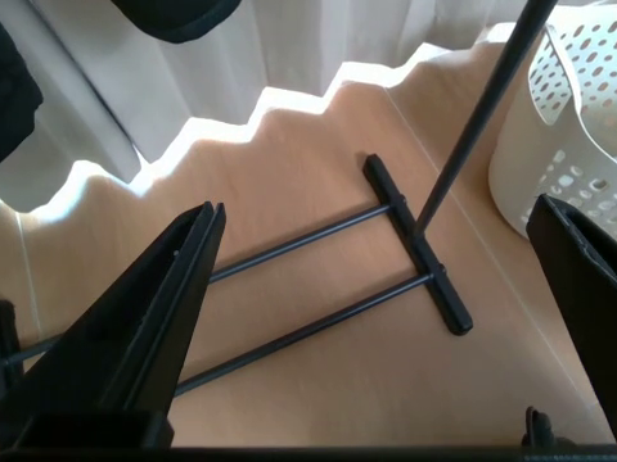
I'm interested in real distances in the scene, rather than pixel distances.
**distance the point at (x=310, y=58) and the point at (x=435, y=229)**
0.431 metres

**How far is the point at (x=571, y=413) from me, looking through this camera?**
0.696 metres

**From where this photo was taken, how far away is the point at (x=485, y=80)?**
1.014 metres

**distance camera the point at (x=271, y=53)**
0.854 metres

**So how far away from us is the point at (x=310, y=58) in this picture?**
0.856 metres

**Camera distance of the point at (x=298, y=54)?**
0.851 metres

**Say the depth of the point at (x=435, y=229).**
0.852 metres

